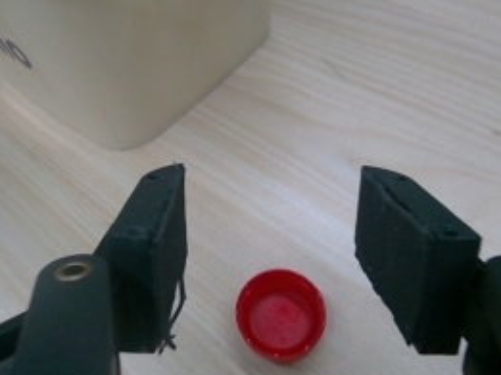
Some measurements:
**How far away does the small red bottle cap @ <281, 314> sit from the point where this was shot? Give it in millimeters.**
about 159 millimeters

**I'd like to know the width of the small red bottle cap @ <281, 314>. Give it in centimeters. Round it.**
about 3 centimeters

